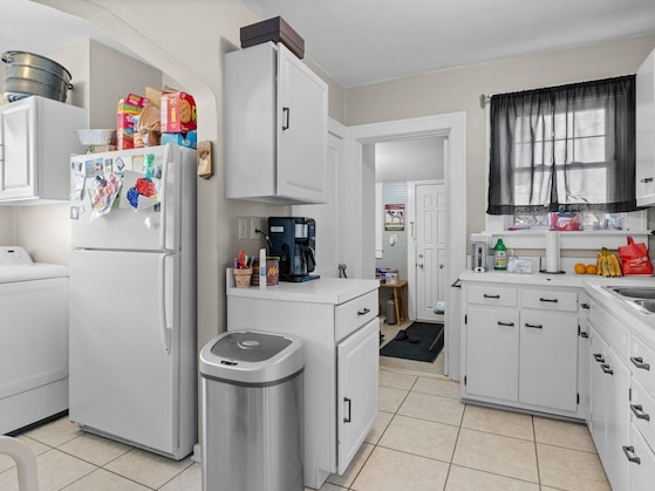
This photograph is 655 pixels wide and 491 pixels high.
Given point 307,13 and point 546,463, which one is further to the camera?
point 307,13

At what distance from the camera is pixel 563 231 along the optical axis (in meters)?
3.04

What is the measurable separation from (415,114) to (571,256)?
169cm

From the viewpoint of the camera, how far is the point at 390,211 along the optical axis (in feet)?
22.8

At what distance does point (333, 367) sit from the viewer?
1875 millimetres

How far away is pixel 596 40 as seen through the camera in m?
2.92

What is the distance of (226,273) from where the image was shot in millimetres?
2163

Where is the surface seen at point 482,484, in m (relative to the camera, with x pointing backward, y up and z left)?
(-1.96, -1.17, -0.76)

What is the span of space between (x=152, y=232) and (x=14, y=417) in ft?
5.02

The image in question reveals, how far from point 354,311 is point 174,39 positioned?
1.60m

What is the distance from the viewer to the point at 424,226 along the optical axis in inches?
245

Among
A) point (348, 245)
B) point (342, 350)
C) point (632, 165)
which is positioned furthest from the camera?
point (348, 245)

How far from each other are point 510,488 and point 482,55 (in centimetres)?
293

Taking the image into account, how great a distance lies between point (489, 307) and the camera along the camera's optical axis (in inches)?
110

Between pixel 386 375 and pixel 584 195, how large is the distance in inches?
82.7

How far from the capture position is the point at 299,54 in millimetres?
2278

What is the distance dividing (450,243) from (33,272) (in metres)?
3.08

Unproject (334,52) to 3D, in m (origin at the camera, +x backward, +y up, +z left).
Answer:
(-3.07, 1.49, -0.05)

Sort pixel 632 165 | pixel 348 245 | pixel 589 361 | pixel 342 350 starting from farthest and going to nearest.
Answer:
pixel 348 245, pixel 632 165, pixel 589 361, pixel 342 350

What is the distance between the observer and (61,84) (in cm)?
277

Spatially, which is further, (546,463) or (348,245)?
(348,245)

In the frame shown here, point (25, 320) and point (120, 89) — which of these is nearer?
point (25, 320)

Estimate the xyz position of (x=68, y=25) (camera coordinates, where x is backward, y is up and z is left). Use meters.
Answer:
(-2.74, 1.53, 1.80)
